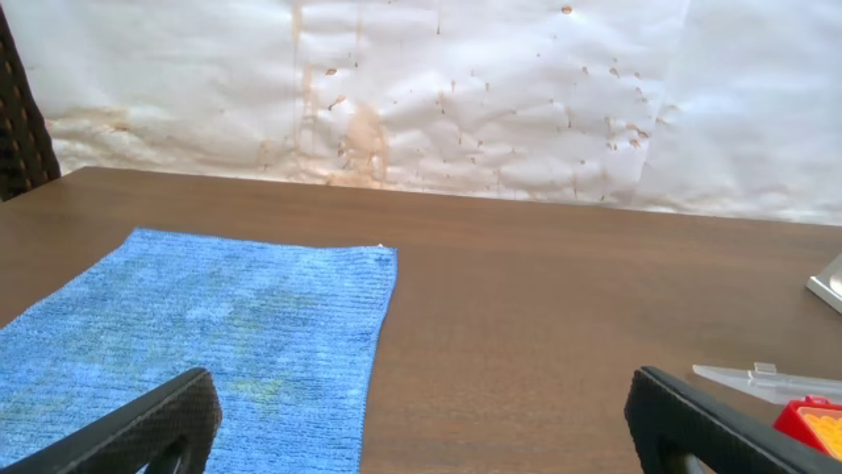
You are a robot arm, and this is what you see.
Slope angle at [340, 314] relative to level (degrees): 0
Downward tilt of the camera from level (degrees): 29
